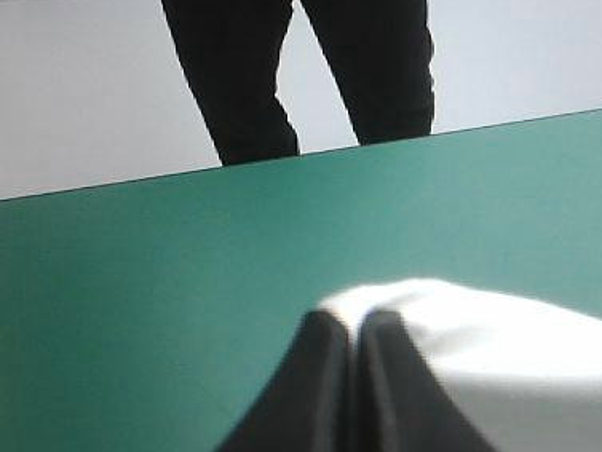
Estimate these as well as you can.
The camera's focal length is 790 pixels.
distance from camera to the point at (x=158, y=163) (cm) = 191.7
distance camera to the point at (x=360, y=241) (cm) = 67.8
camera depth of the point at (x=289, y=171) (cm) = 73.4
the point at (x=372, y=157) z-depth (cm) = 74.6
the point at (x=155, y=446) distance from lens (cm) = 56.2
farther item, the point at (x=355, y=254) vs the point at (x=186, y=134) = point at (x=186, y=134)
the point at (x=355, y=254) ↔ the point at (x=372, y=157) distance (cm) = 12.0
